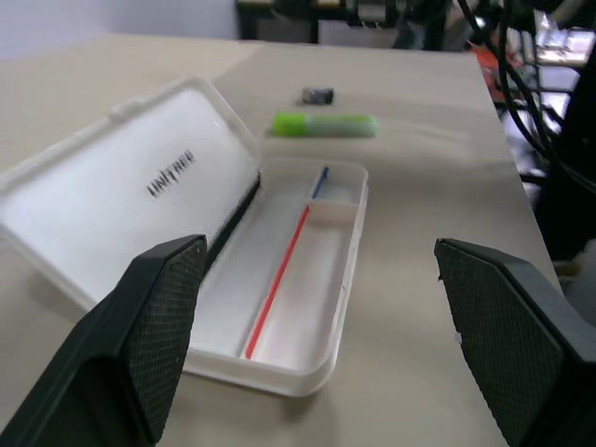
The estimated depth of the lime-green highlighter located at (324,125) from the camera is 38.3 centimeters.
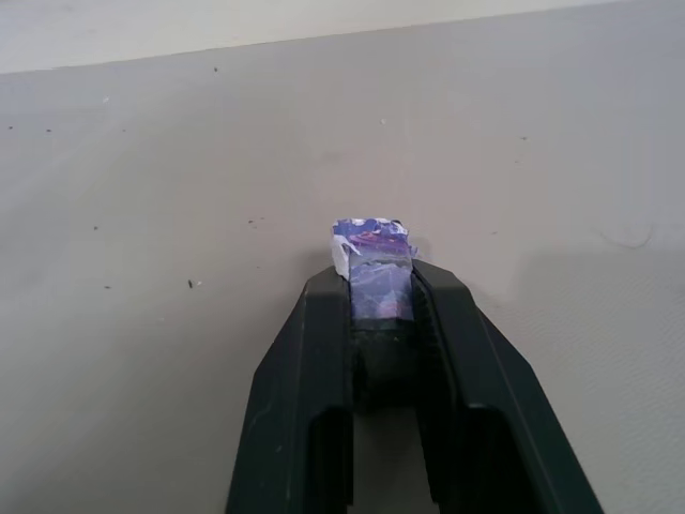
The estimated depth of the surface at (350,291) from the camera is 8.6 centimeters.
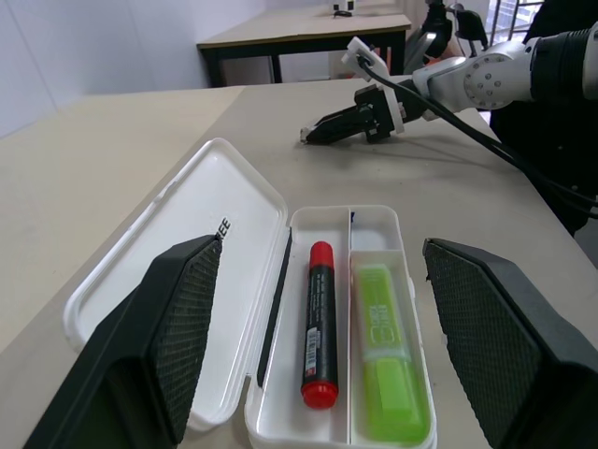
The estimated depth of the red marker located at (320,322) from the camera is 21.9 centimeters.
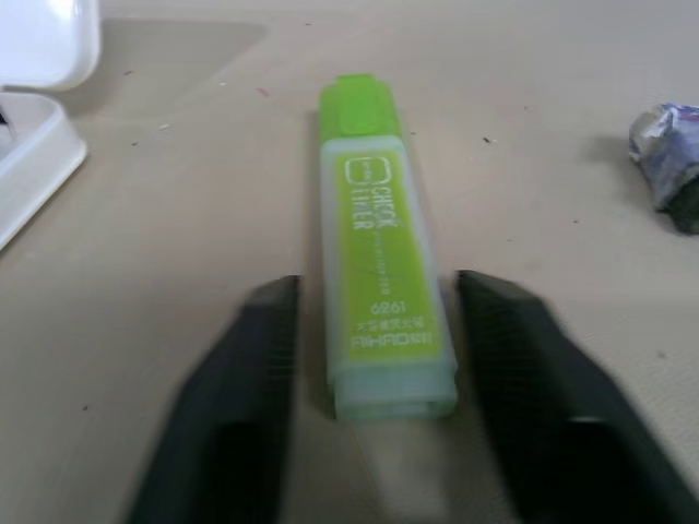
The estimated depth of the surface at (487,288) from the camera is 9.0 centimeters.
